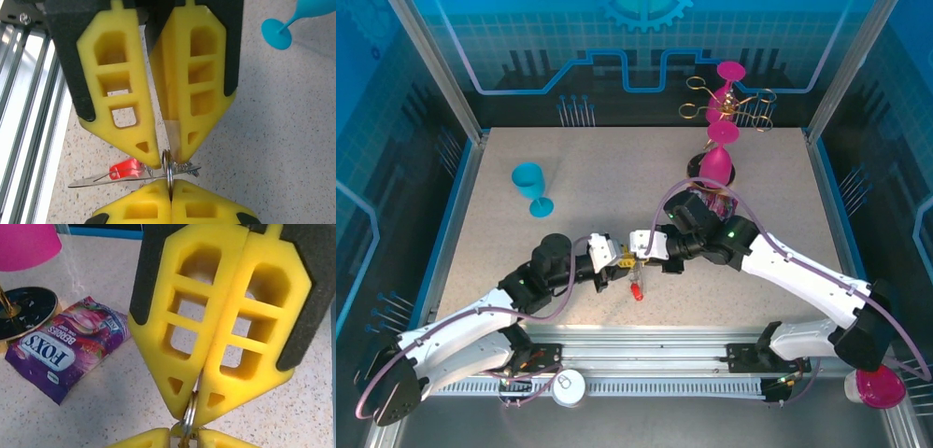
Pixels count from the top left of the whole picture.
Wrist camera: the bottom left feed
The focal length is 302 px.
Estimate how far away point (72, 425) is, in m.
0.340
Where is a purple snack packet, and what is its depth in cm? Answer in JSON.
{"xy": [72, 348], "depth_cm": 39.6}
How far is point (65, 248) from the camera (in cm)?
70.9
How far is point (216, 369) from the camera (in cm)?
8.8
